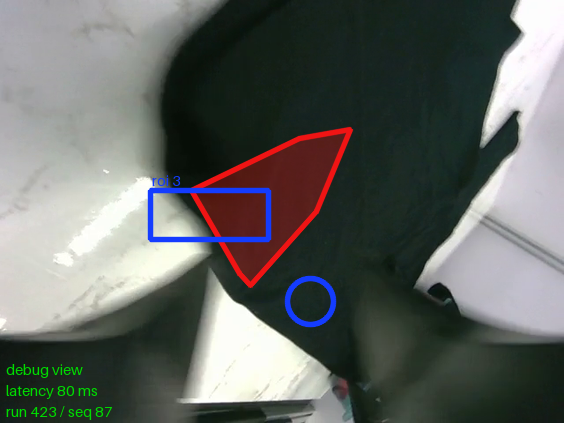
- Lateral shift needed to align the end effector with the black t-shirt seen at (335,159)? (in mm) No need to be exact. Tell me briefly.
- Looks like 39 mm to the right.
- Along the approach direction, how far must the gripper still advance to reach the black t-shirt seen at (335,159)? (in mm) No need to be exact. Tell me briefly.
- Roughly 118 mm.
